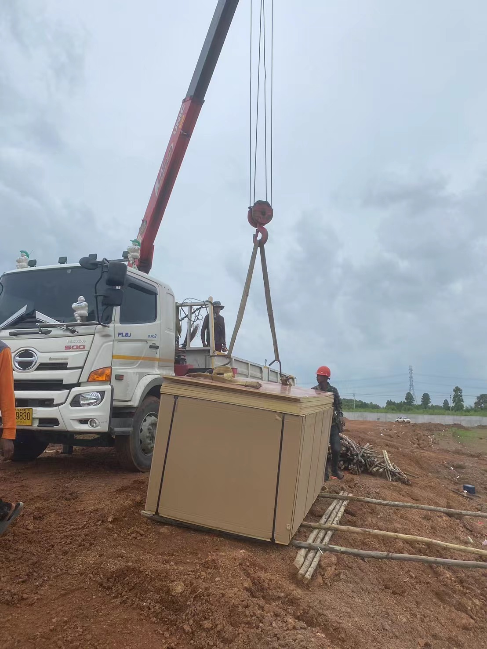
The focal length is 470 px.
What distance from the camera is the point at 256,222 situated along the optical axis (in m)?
5.73

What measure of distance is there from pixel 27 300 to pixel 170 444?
2.90 m

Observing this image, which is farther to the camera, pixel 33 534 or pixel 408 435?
pixel 408 435

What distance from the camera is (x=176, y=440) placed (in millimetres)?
3881

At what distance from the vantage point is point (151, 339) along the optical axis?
604cm

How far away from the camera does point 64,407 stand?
4914mm

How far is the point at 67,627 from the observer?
97.2 inches

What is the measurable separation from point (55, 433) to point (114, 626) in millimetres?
3026

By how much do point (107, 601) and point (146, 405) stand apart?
117 inches

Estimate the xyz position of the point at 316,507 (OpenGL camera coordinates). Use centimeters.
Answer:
(80, -202, -524)

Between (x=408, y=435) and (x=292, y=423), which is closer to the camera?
(x=292, y=423)

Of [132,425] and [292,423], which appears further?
[132,425]

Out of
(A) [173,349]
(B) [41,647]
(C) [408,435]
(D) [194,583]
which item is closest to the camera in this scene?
(B) [41,647]

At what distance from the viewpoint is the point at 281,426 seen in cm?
360

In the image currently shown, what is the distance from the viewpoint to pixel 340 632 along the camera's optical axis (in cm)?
271

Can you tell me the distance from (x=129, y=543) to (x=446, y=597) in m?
2.59

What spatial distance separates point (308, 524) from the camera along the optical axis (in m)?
4.17

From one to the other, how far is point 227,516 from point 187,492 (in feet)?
1.22

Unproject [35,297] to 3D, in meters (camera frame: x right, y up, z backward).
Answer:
(-2.45, 0.32, -5.61)

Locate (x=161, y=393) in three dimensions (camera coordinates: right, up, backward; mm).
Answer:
(-702, -592, -4047)

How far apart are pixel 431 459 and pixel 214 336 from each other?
8.13 m

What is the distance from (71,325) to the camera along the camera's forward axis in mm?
5188

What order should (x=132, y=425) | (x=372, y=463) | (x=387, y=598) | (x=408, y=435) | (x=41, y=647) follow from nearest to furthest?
(x=41, y=647)
(x=387, y=598)
(x=132, y=425)
(x=372, y=463)
(x=408, y=435)
